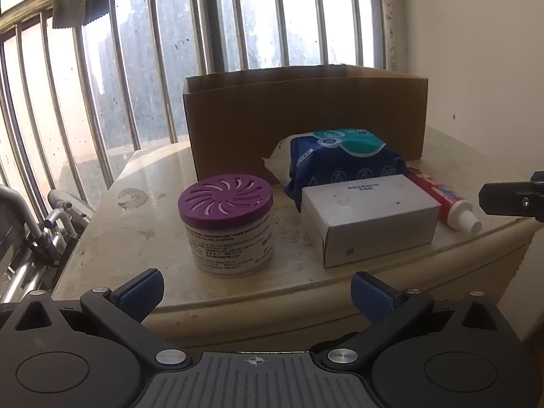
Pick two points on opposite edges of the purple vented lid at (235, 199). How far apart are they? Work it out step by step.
Actual size ≈ 6.0 cm
Edge pixels: (178, 209), (271, 194)
Size in pixels = √((271 - 178)² + (209 - 194)²) = 94 px
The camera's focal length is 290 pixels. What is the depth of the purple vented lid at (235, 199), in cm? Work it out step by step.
Depth = focal length · actual size / size in pixels = 290 · 6.0 / 94 = 18.5 cm
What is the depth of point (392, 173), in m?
0.234
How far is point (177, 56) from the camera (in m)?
0.764
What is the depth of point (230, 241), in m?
0.173
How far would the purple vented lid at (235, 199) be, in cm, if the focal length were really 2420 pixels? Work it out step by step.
Depth = focal length · actual size / size in pixels = 2420 · 6.0 / 94 = 154.5 cm
